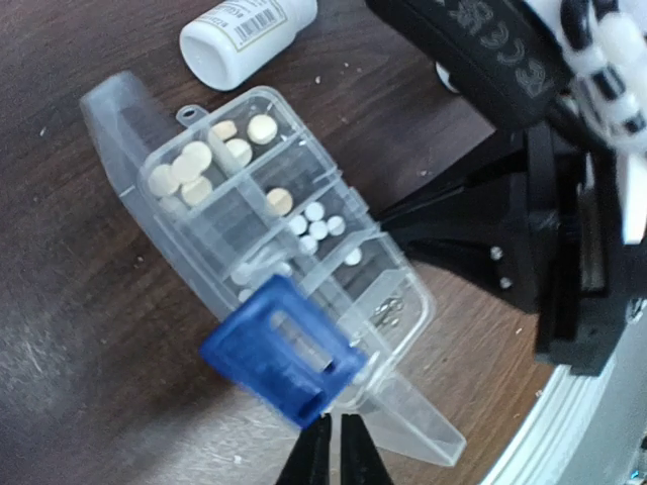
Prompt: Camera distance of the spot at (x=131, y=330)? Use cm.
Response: It's about 11.3 centimeters away.

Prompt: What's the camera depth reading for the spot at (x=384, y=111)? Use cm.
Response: Estimated at 17.2 centimeters.

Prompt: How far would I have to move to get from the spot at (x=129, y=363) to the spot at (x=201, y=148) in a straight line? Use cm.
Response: That's roughly 8.7 centimeters.

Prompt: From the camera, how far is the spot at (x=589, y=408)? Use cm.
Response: Close to 27.3 centimeters.

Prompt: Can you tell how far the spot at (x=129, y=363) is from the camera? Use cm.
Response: It's 11.1 centimeters away.

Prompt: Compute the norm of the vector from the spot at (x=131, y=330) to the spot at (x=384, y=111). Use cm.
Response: Just about 16.0 centimeters.

